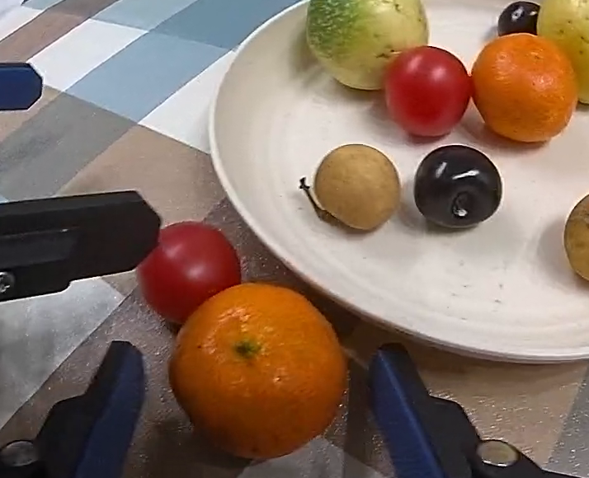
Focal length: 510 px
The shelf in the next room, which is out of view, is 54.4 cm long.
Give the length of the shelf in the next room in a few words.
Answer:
54.4 cm
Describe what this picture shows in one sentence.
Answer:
Dark gripper fingers surround an orange citrus fruit beside a small red round fruit on a checked cloth, next to a pale plate holding assorted fruit.
distance from camera to the loose orange at pixel (258,369)?
Answer:
around 10.6 cm
Is the distance from the camera to the spot at (499,80) smaller than the distance from the camera to the spot at (147,13)?
Answer:
yes
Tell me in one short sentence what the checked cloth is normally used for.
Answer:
It is normally used to cover and protect a table.
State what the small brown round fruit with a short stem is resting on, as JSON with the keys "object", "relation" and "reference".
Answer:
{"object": "small brown round fruit with a short stem", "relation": "on", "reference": "pale plate"}
